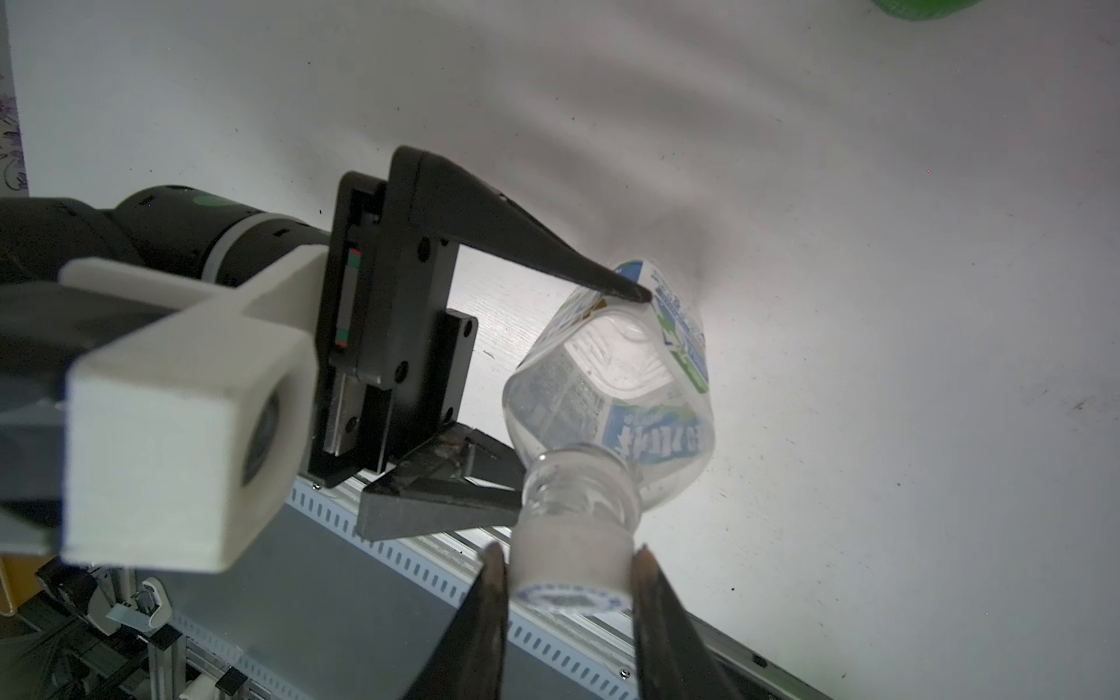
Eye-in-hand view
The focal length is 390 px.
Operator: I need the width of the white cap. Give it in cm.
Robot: 2.6 centimeters
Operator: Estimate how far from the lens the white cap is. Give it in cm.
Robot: 8.1 centimeters
